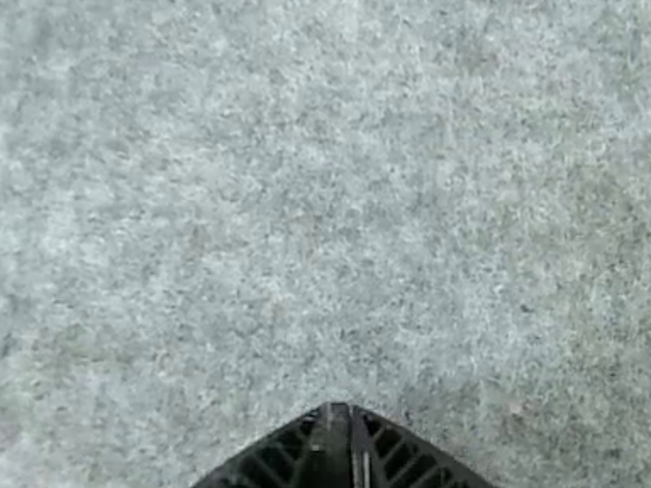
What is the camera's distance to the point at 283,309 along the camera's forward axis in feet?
0.50

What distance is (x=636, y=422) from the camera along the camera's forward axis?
14.2 centimetres

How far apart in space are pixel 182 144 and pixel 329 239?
3.7cm

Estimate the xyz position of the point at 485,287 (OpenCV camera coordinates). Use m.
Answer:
(0.032, 0.009, 0.152)

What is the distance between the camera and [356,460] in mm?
115

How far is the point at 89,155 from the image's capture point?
0.544 feet

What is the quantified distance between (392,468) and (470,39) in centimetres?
9.8

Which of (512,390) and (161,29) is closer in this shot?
(512,390)

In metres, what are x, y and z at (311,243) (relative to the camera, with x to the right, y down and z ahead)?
(-0.003, 0.000, 0.157)

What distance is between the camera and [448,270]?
0.504ft

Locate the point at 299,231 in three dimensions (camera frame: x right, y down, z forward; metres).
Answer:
(-0.005, -0.003, 0.158)

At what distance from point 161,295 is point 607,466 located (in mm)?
93

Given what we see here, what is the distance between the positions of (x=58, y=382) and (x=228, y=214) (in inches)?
1.83

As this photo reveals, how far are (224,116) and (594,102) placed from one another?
7.8 cm

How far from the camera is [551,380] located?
0.478 feet

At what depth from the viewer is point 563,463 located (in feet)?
0.46

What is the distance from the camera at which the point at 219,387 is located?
0.491ft

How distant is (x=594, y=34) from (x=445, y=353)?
0.08m

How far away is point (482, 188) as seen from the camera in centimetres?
15.8
